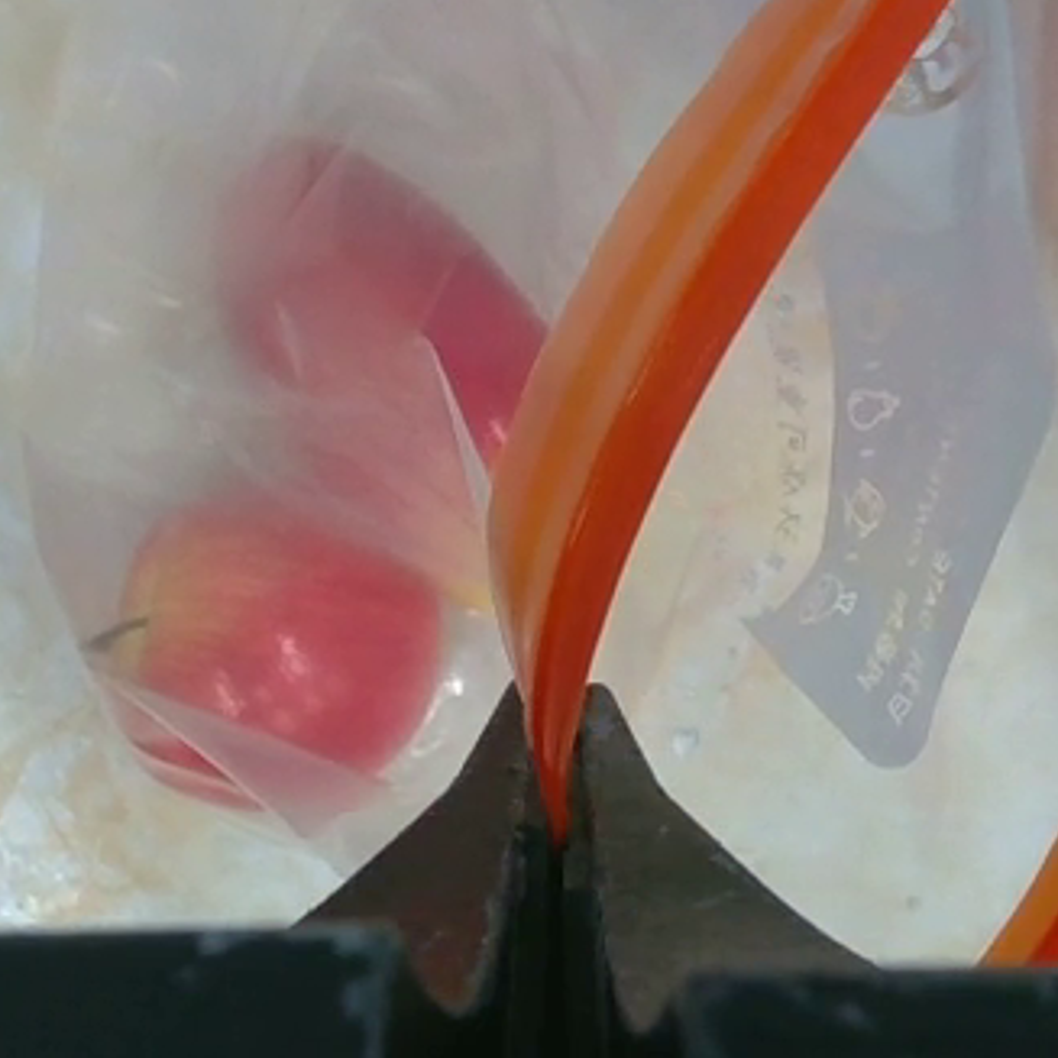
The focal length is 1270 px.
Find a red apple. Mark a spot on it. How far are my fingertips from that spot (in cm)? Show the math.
Where the fingertips would meet: pixel (565, 718), depth ~ 14.9 cm
Red apple: pixel (270, 626), depth ~ 30.4 cm
Forward = object depth - fingertip depth = 30.4 - 14.9 = 15.5 cm
Right of the fingertips ~ -7.0 cm
Down from the fingertips ~ -0.2 cm
Straight-line distance = sqrt(forward**2 + right**2 + down**2) = sqrt(15.5**2 + (-7.0)**2 + (-0.2)**2) = 17.0 cm
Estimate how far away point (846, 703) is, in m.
0.371
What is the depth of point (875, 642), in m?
0.369
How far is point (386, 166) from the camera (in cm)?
33.3
